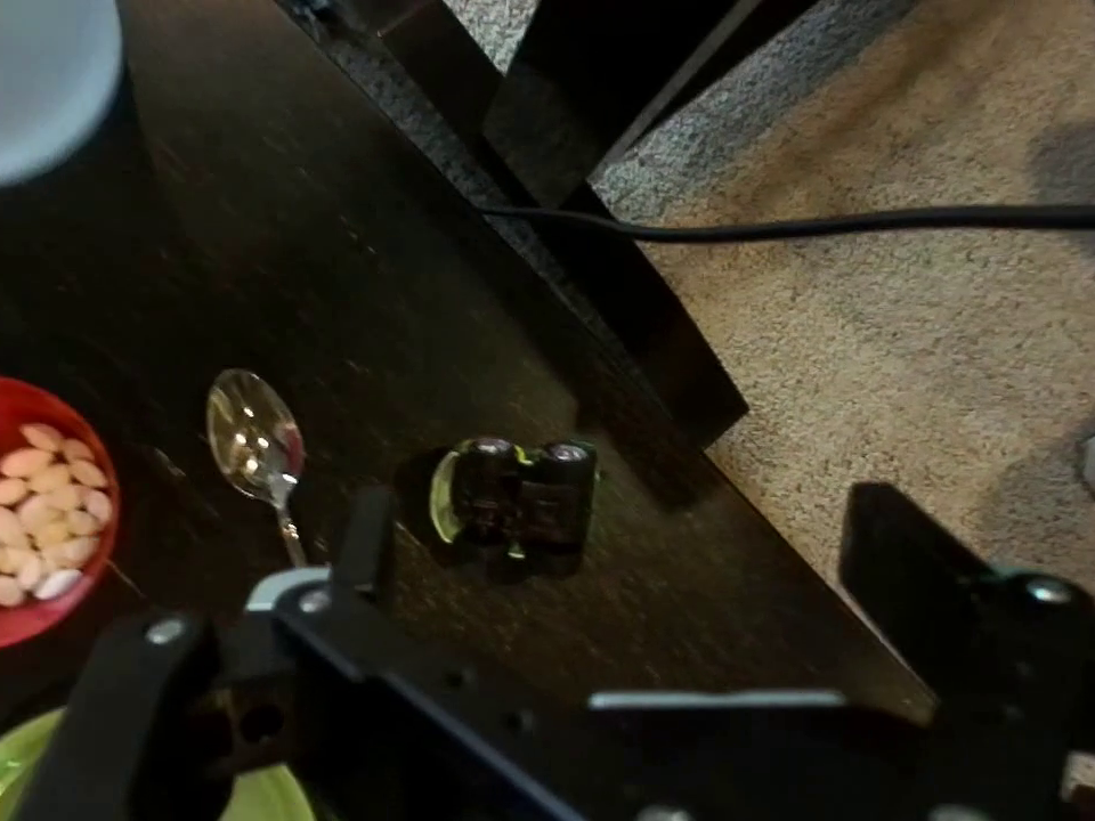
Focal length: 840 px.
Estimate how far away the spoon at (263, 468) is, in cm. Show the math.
Actual span: about 3.9 cm
Edge pixels: (229, 482), (303, 453)
Span in pixels = sqrt((303 - 229)^2 + (482 - 453)^2) = 79 px
Distance = focal length * actual span / span in pixels = 840 * 3.9 / 79 = 41.5 cm
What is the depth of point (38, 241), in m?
0.425
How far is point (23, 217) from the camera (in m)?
0.425
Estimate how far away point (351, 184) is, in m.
0.456
